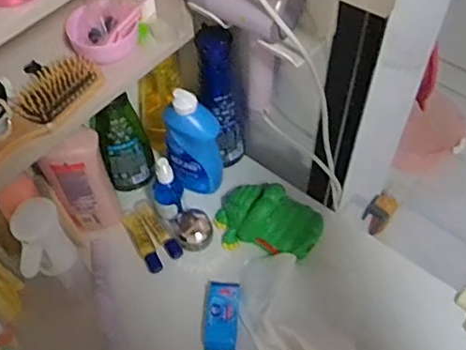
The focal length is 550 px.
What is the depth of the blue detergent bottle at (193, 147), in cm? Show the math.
Edges: (187, 90), (198, 193)
True span ≈ 14.6 cm
Span in pixels = √((198 − 187)² + (193 − 90)²) = 104 px
Depth = focal length × true span ÷ span in pixels = 550 × 14.6 ÷ 104 = 77.2 cm
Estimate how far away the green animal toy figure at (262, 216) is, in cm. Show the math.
Edges: (216, 212), (324, 227)
True span ≈ 15.1 cm
Span in pixels = √((324 − 216)² + (227 − 212)²) = 109 px
Depth = focal length × true span ÷ span in pixels = 550 × 15.1 ÷ 109 = 76.2 cm
